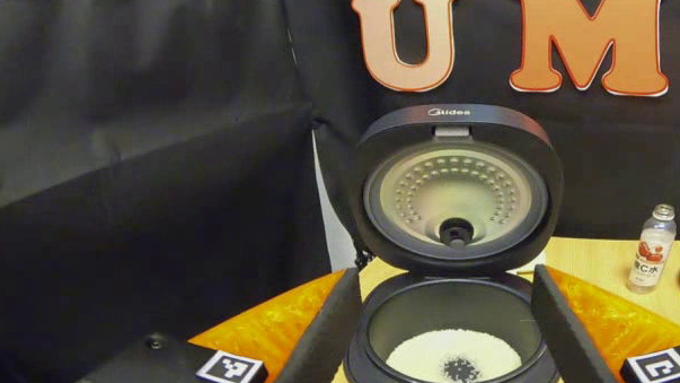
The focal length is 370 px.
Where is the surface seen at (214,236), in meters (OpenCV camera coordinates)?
(-0.327, 0.140, 0.894)

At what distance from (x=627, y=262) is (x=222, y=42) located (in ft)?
3.702

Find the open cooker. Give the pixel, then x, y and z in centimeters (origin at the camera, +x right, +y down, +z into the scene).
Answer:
(452,349), at (13.7, 25.8, 44.6)

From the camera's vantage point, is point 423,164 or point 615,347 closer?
point 615,347

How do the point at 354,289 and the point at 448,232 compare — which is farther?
the point at 448,232

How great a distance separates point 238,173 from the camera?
0.930 m

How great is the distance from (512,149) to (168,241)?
2.460 feet

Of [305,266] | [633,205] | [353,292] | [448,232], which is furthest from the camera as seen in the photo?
[305,266]

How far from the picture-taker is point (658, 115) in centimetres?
49.7

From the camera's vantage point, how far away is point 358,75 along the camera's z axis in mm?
1032

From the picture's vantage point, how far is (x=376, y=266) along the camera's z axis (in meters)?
0.822

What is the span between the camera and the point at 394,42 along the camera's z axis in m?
0.867

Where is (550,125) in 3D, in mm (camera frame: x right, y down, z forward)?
(459, -153, 679)

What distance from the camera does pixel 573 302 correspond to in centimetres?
10.3

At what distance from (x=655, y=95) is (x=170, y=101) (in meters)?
1.040

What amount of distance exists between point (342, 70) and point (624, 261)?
963 millimetres

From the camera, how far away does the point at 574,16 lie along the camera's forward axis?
1.737 feet

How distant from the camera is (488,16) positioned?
26.20 inches
